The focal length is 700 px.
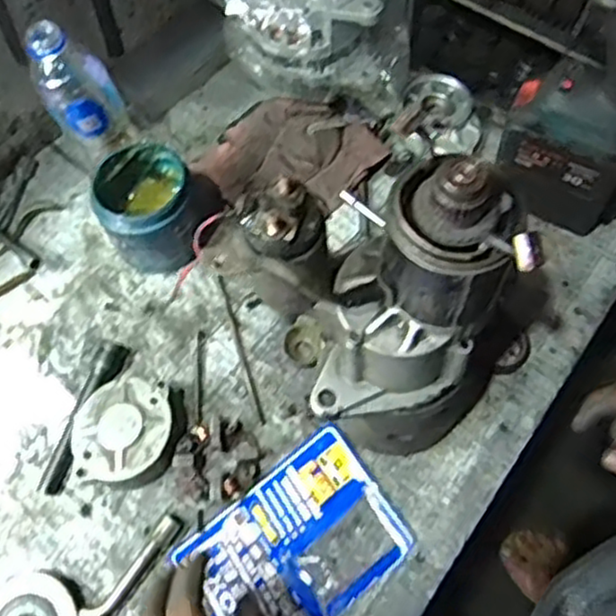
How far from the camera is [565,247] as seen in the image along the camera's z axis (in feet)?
2.283

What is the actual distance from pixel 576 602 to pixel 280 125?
502 millimetres

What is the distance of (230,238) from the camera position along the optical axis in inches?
16.73

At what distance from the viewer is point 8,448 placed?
0.652 meters

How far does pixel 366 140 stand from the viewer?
73.9 cm

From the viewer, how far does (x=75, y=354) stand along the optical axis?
2.238 ft

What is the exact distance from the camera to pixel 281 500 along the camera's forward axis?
622 millimetres

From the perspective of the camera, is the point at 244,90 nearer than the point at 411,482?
No

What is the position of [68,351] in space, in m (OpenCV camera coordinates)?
(-0.221, 0.033, 0.683)

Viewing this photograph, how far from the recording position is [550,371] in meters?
0.647

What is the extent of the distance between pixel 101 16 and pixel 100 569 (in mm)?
502

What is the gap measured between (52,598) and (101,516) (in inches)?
2.53

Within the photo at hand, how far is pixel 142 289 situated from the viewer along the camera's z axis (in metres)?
0.706

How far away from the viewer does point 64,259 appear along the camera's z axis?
2.372 feet

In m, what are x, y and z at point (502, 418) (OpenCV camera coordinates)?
(0.170, 0.089, 0.636)

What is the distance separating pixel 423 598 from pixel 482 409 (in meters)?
0.153

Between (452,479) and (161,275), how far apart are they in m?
0.328

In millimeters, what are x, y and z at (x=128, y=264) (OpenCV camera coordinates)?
(-178, -50, 712)

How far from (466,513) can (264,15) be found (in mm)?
485
